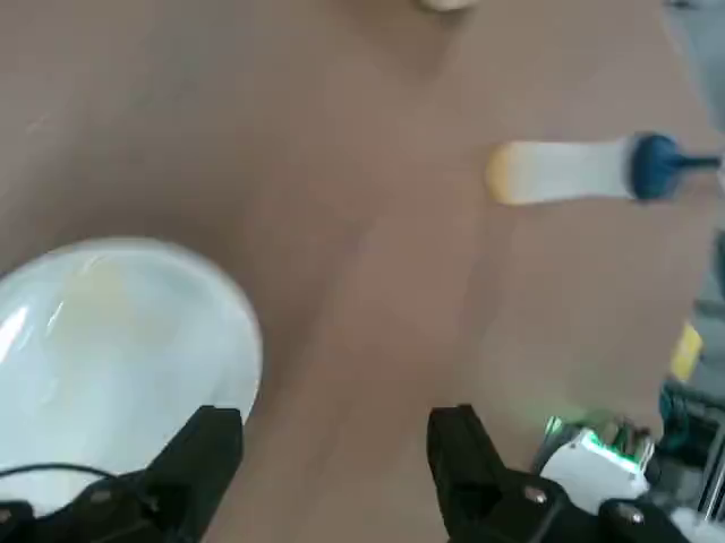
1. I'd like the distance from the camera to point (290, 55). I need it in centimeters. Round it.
Roughly 34 cm from the viewpoint.
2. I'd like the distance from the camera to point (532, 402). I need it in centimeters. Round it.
Roughly 57 cm from the viewpoint.
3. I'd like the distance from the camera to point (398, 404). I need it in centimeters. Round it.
Roughly 45 cm from the viewpoint.
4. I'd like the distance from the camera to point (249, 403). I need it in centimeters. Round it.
Roughly 33 cm from the viewpoint.
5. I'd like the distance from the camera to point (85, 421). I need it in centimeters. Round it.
Roughly 30 cm from the viewpoint.
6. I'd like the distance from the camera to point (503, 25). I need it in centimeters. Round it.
Roughly 46 cm from the viewpoint.
